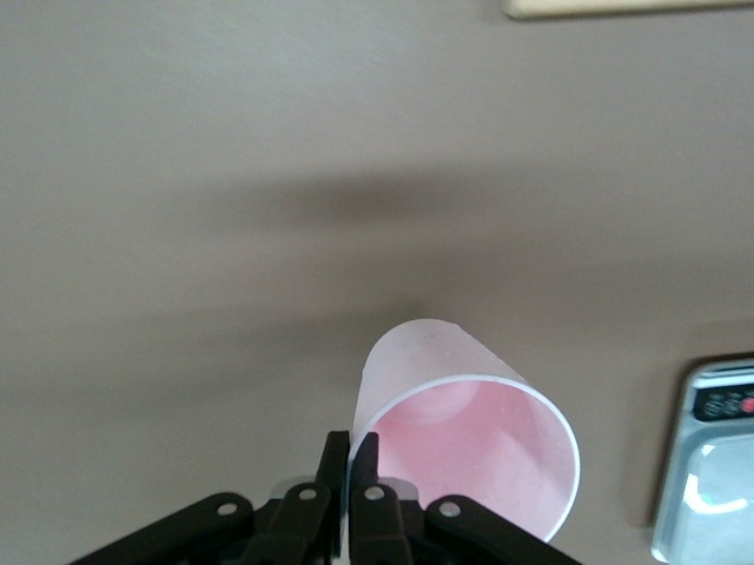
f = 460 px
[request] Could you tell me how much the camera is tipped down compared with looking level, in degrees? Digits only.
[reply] 69
